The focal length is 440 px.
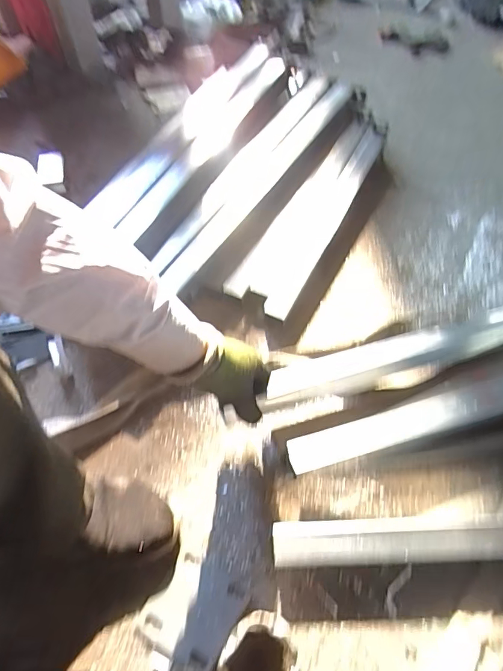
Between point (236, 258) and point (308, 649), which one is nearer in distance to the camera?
point (308, 649)

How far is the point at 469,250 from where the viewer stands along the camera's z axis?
90.6 centimetres

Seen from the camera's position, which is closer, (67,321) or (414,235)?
(67,321)

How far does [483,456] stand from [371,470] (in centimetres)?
16.7

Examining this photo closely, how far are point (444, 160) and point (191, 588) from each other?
1.191 meters

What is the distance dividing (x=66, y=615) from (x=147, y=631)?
105 mm

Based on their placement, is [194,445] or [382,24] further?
[382,24]

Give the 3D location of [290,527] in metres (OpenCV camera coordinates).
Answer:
(0.050, 0.243, 0.556)

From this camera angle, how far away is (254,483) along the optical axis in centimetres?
63.1

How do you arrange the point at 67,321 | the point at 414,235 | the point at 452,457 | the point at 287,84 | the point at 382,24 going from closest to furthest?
1. the point at 67,321
2. the point at 452,457
3. the point at 414,235
4. the point at 287,84
5. the point at 382,24

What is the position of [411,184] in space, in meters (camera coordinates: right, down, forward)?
(0.386, -0.366, 1.058)

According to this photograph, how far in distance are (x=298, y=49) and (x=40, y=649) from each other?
1.710m

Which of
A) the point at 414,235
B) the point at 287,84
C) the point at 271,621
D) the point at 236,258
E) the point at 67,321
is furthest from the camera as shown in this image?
the point at 287,84

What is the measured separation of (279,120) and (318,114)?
0.341 ft

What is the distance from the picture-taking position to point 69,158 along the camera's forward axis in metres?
1.161

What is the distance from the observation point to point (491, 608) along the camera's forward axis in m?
0.529

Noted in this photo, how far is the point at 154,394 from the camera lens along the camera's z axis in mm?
695

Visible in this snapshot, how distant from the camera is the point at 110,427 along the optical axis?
2.211ft

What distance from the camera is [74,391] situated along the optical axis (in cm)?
71.1

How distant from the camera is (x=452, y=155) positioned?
1.195m

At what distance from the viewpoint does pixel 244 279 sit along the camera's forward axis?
803 mm

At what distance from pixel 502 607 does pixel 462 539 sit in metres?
0.084

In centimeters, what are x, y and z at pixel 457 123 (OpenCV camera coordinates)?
(56.4, -57.8, 119.6)
